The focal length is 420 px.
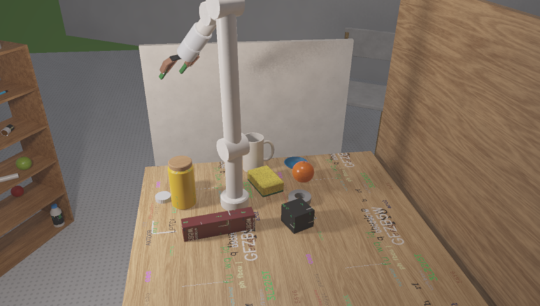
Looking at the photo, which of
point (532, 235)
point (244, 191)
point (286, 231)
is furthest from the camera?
point (244, 191)

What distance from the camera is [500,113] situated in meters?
0.889

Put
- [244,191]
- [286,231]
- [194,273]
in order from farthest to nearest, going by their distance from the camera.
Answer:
[244,191], [286,231], [194,273]

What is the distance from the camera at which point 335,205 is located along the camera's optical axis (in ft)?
4.067

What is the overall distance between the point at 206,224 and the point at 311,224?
0.926 feet

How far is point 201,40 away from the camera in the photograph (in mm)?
1198

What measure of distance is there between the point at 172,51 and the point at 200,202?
0.627m

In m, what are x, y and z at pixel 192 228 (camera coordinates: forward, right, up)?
(1.079, -0.197, -0.192)

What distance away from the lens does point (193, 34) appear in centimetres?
119.2

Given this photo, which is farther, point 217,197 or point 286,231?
point 217,197

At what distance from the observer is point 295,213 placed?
1.113 m

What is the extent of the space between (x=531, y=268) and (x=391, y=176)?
2.063 feet

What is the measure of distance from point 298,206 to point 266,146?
711mm

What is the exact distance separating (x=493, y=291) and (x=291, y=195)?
0.561 meters

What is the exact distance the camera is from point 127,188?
2727 mm

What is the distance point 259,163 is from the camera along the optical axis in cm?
137.5

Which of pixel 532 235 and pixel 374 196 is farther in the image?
pixel 374 196

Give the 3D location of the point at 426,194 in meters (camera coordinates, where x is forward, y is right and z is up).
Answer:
(1.214, 0.448, -0.118)

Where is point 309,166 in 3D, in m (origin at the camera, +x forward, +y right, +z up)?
(1.315, 0.122, -0.041)

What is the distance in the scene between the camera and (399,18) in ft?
4.268

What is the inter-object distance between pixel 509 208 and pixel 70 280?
6.352ft

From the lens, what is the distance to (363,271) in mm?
1012
